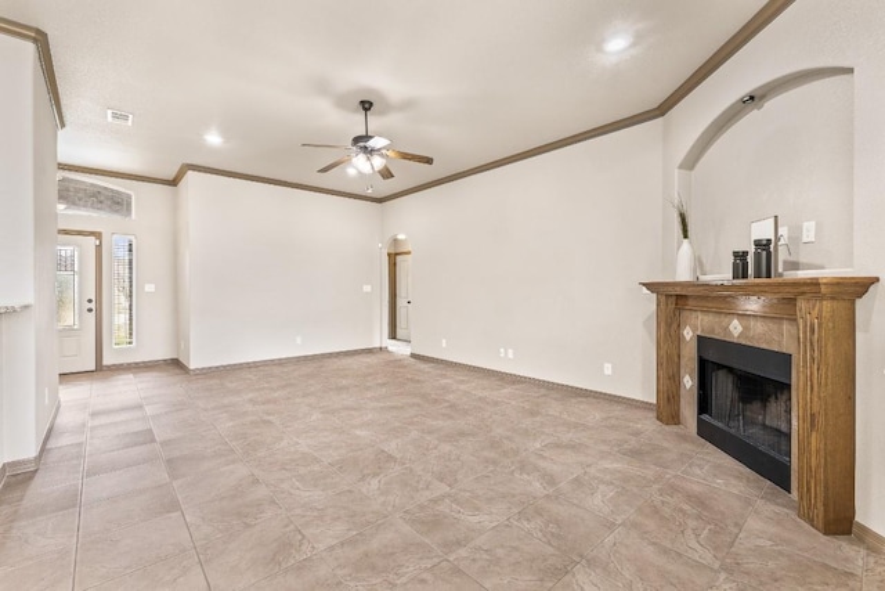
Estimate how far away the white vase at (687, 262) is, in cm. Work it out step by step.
Edge pixels: (686, 238), (686, 280)
Actual size ≈ 36.8 cm
Size in the image = 280 − 238 = 42 px
Focal length ≈ 410 px
Depth = focal length × actual size ÷ size in the image = 410 × 36.8 ÷ 42 = 359.2 cm
